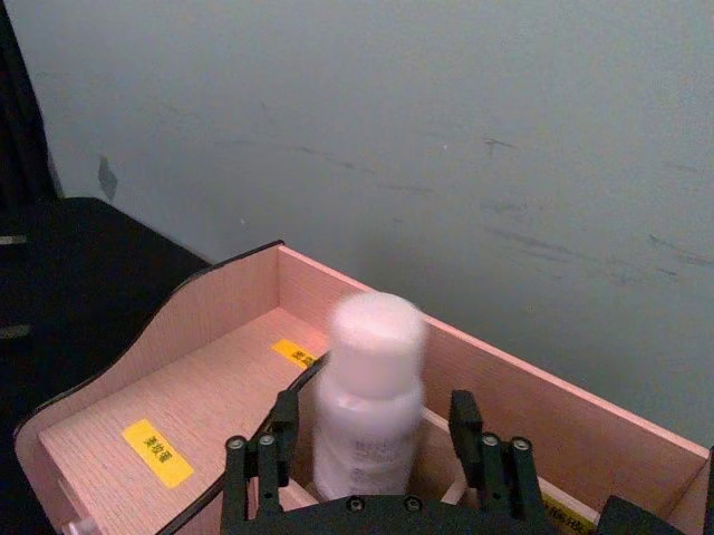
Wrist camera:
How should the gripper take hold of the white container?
Close the fingers evenly around its sides, keep it upright, and squeeze gently.
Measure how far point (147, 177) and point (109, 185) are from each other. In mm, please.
139
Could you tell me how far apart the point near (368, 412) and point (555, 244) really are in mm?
191
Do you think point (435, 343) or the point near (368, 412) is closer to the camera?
point near (368, 412)
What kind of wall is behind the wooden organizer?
A plain grey wall with scuff marks
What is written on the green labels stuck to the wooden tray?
The labels are yellow, not green, with dark characters.
